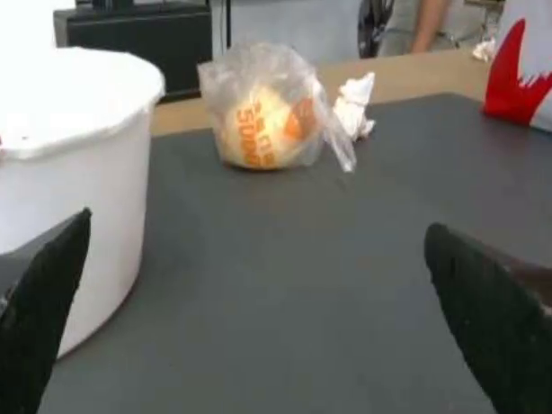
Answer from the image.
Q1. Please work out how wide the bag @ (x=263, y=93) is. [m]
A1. ~0.099 m

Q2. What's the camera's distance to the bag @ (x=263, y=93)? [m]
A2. ~0.369 m

